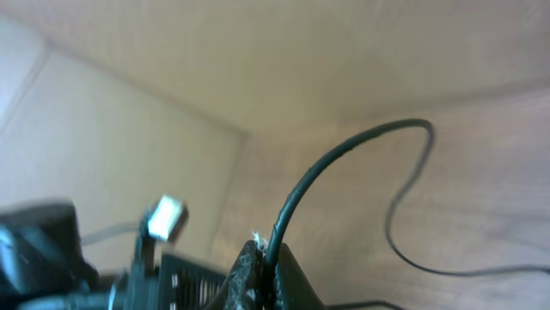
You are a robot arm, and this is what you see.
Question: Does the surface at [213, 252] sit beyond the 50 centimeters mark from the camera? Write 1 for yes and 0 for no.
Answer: 1

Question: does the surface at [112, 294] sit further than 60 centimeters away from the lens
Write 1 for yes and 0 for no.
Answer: 0

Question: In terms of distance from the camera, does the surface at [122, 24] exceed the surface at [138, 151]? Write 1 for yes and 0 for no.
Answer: 0

